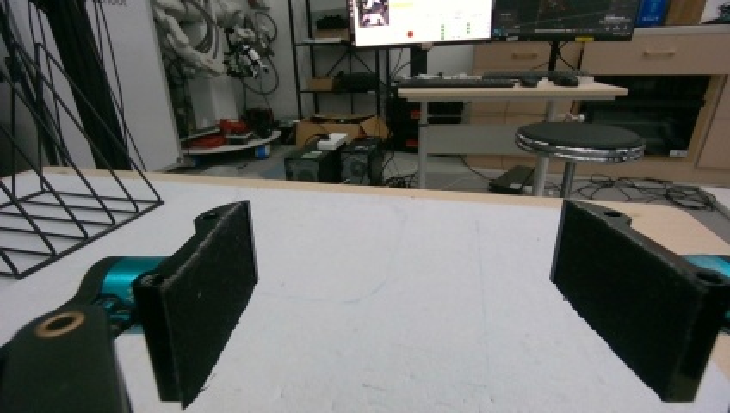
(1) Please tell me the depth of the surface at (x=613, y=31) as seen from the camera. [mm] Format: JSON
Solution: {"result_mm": 1477}
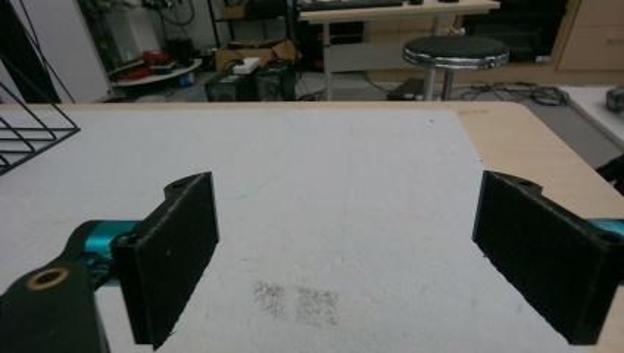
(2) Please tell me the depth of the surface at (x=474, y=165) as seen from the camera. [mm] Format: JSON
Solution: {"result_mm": 292}
